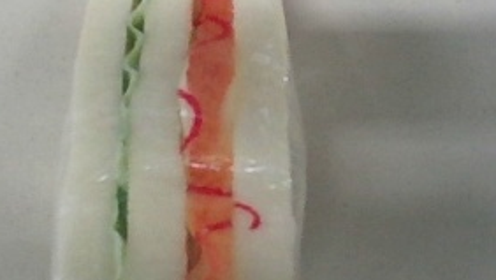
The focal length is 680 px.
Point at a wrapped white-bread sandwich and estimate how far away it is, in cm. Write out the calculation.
Position in the image: (176, 199)
Opposite edges: (55, 213), (303, 213)
Size in the image = 303 - 55 = 248 px
True size ~ 5.0 cm
Distance = focal length * true size / size in the image = 680 * 5.0 / 248 = 13.7 cm
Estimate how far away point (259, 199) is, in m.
0.133
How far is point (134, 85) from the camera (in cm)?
14.7
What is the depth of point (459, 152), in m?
0.203
